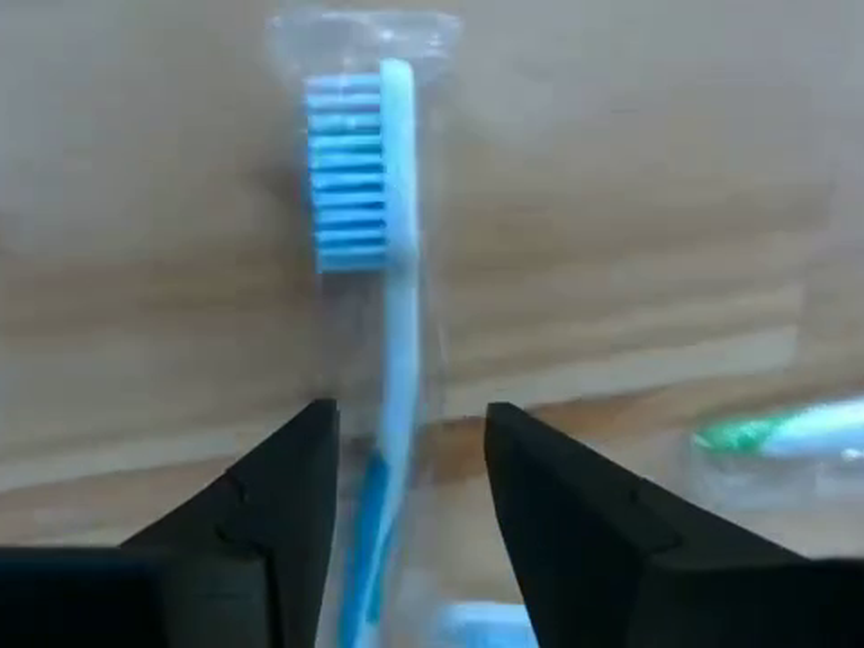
the blue toothbrush located at (396, 270) horizontal offset from tool tip: left by 0.003 metres
the green toothbrush located at (819, 427) sideways correction: right by 0.096 metres
